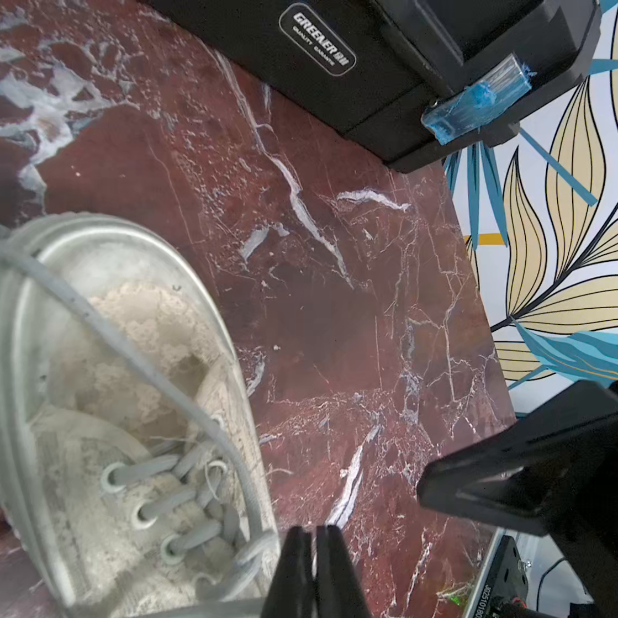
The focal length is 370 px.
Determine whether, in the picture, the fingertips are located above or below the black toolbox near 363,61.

Below

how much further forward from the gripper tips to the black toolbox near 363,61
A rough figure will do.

24 centimetres

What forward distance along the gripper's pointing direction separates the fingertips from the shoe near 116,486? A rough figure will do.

3 centimetres

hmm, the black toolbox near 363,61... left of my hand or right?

Right

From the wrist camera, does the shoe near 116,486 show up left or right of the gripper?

Left

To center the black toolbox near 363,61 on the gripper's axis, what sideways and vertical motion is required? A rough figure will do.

3 centimetres to the right, 13 centimetres up

